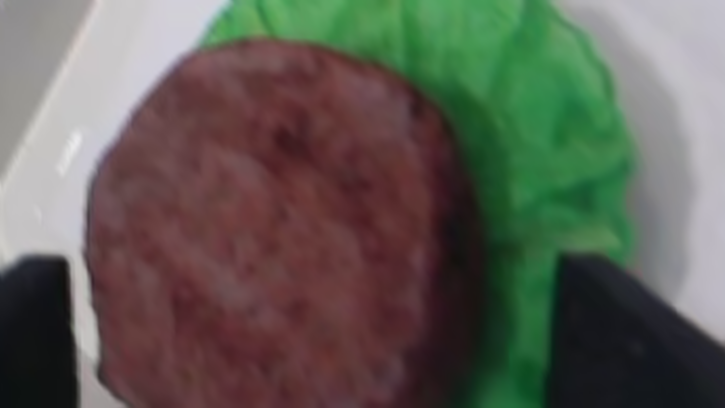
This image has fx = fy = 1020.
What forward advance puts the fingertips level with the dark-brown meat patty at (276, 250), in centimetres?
Approximately 5.6 centimetres.
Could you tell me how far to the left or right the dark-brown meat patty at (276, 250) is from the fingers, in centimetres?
It comes to 0.6 centimetres left.
